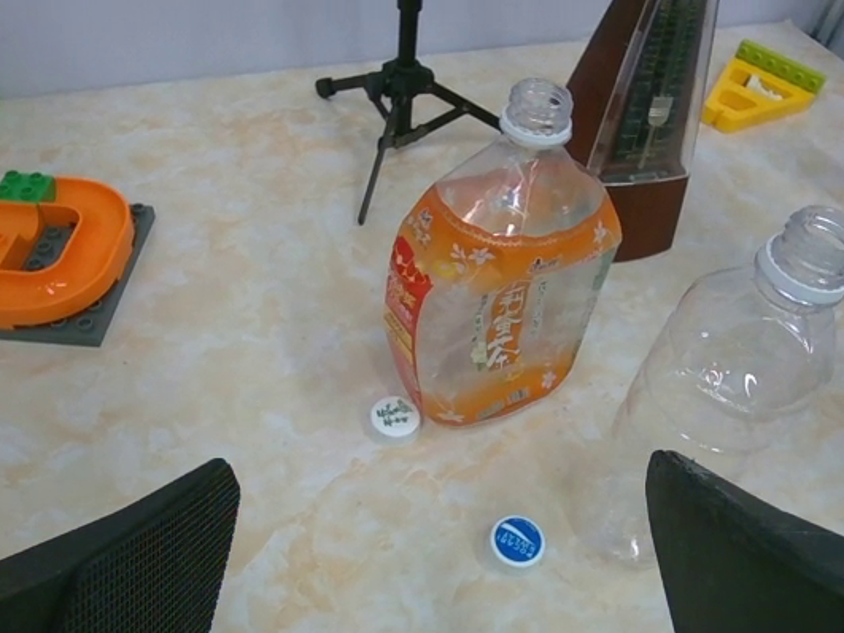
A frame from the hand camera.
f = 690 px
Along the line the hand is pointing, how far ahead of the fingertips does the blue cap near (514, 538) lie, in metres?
Around 0.086m forward.
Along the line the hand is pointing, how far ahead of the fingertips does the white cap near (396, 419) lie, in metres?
Around 0.159m forward.
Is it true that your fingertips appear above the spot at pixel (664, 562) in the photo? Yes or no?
Yes.
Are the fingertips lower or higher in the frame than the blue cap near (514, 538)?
The fingertips are higher in the frame.
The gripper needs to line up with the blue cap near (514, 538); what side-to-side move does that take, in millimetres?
Around 36mm right.
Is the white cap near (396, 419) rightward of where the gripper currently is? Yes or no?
No.
